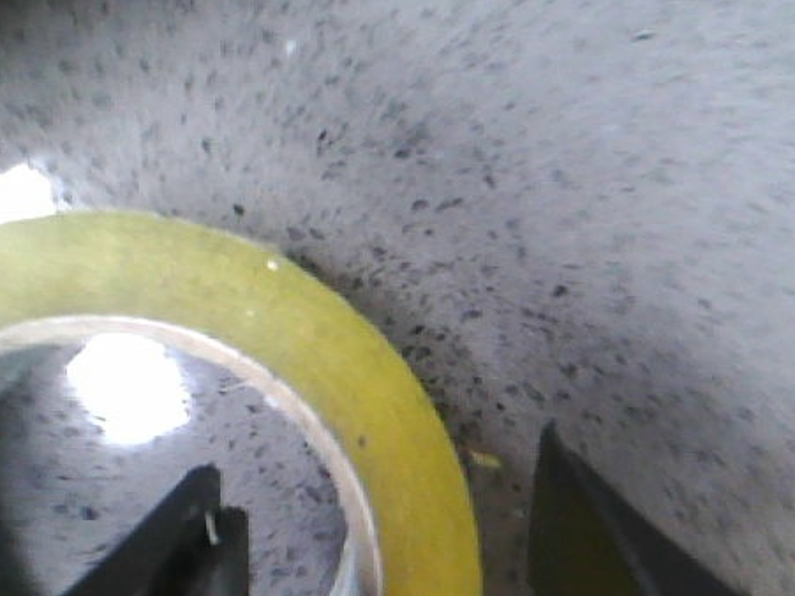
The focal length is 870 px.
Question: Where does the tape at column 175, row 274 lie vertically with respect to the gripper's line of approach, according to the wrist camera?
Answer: up 1.2 inches

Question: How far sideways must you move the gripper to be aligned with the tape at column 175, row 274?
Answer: left 1.2 inches

